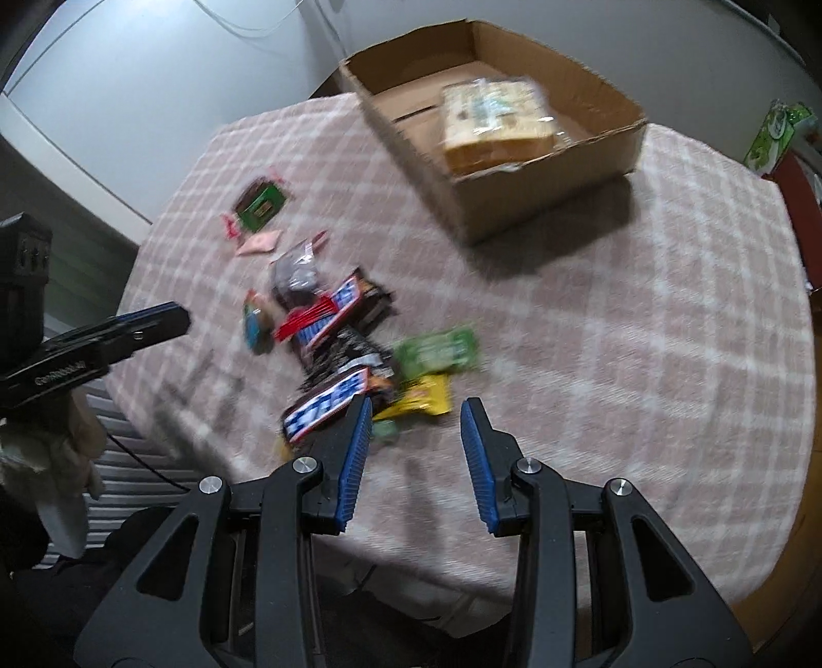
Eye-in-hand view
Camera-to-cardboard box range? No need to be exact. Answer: 282 mm
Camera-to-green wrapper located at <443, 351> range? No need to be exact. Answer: 182 mm
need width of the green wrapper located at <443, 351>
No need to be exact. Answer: 24 mm
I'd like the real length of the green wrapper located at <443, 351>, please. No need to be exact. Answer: 47 mm
